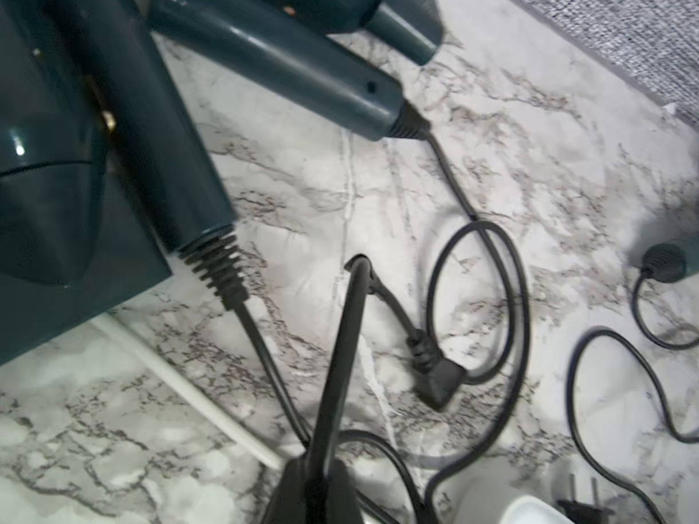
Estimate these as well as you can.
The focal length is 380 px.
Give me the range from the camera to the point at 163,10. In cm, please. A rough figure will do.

The point at 163,10 sits about 15 centimeters away.

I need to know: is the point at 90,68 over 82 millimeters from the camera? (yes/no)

yes

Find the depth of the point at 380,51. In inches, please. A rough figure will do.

It's roughly 9 inches from the lens.

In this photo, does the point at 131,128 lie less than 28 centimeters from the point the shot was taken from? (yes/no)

yes

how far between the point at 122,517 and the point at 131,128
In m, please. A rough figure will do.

Roughly 0.13 meters.

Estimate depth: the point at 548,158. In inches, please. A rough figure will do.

The camera is 12 inches from the point at 548,158.

